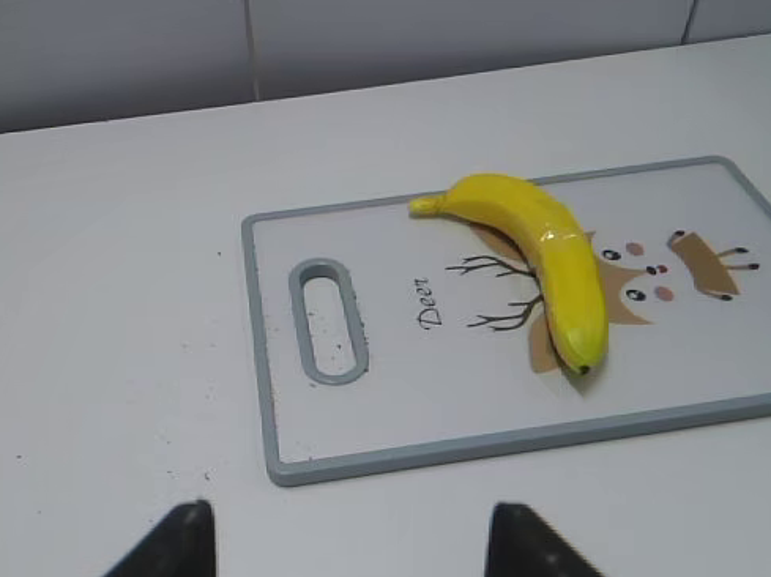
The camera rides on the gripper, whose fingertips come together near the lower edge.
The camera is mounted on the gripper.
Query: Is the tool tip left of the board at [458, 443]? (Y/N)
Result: Y
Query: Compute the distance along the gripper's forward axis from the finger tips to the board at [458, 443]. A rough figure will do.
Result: around 27 cm
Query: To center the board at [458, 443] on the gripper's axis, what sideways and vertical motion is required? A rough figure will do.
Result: right by 6 cm and down by 12 cm
